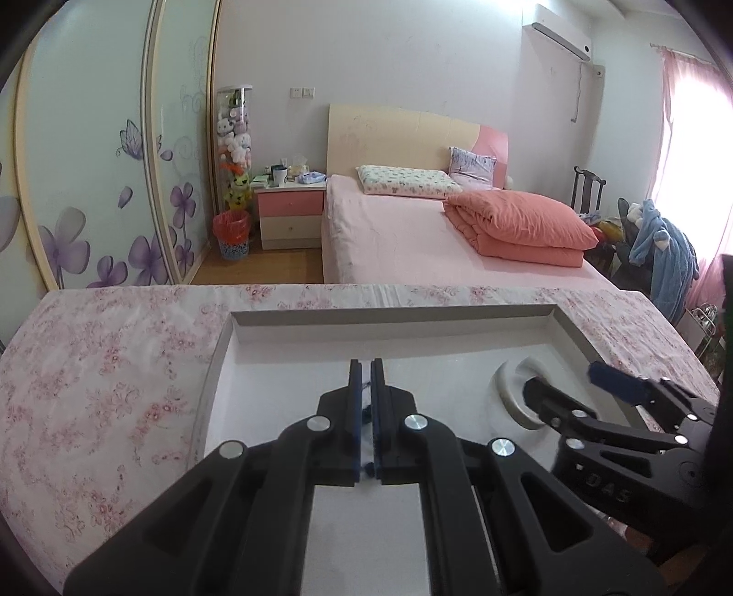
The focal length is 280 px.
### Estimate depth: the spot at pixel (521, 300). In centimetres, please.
I'd estimate 31.9cm.

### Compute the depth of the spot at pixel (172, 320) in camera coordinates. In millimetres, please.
236mm from the camera.

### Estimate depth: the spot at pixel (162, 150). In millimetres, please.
1007mm from the camera.

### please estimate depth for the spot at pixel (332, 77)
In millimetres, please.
About 1521mm from the camera.

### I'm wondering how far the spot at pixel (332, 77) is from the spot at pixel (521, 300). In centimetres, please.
About 201.9cm.

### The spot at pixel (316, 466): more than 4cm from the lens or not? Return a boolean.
True

